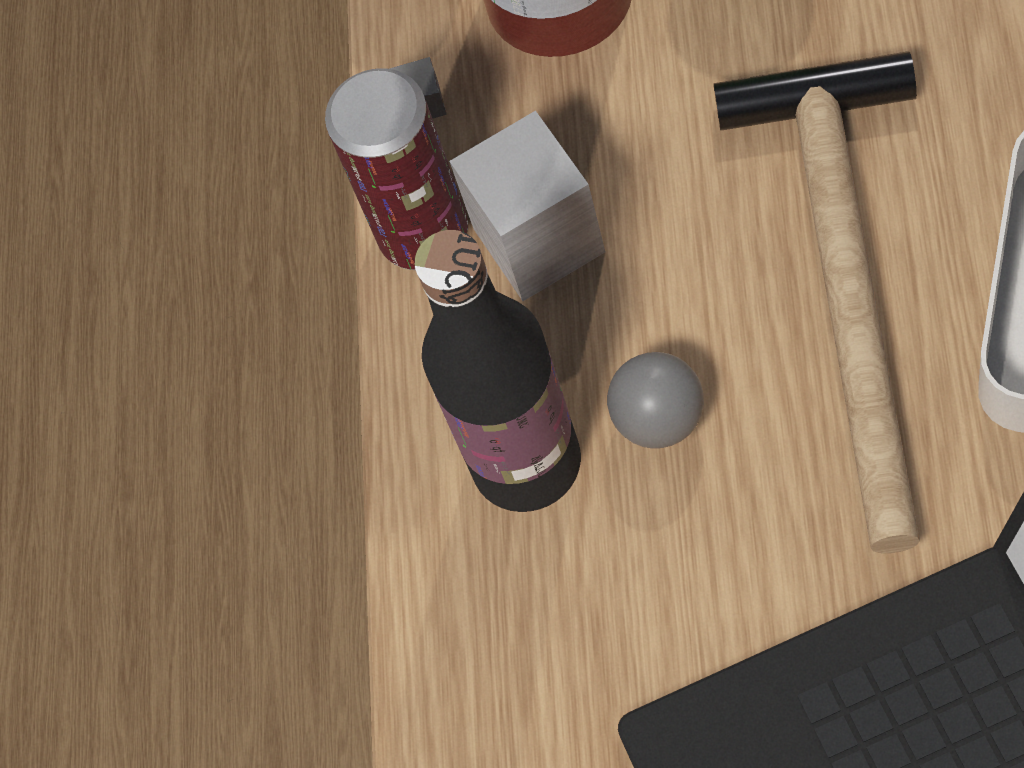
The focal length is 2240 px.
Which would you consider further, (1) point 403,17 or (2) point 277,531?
(2) point 277,531

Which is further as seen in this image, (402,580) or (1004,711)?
(402,580)

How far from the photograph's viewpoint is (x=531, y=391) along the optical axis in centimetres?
107.2

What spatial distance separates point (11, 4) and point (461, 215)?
1.288 m

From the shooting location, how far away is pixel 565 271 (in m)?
1.238

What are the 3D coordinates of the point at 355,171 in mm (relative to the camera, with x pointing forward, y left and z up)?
(1163, 81, 111)

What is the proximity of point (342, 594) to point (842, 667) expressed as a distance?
38.75 inches

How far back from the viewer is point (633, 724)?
1.117 meters

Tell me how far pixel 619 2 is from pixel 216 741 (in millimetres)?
951

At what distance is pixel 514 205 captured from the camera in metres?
1.178

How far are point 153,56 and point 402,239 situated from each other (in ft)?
3.868

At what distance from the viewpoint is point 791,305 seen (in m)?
1.213

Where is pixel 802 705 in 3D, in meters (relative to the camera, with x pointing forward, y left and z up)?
(1.107, -0.144, -0.159)

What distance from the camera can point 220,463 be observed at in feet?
6.947

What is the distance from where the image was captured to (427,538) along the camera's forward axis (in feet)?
3.903

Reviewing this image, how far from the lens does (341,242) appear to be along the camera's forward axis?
219.8 cm

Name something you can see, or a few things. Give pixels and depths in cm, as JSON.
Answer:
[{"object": "can", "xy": [394, 161], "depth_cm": 114.8}, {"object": "bottle", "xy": [494, 380], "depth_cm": 105.2}]

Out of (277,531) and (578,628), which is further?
(277,531)
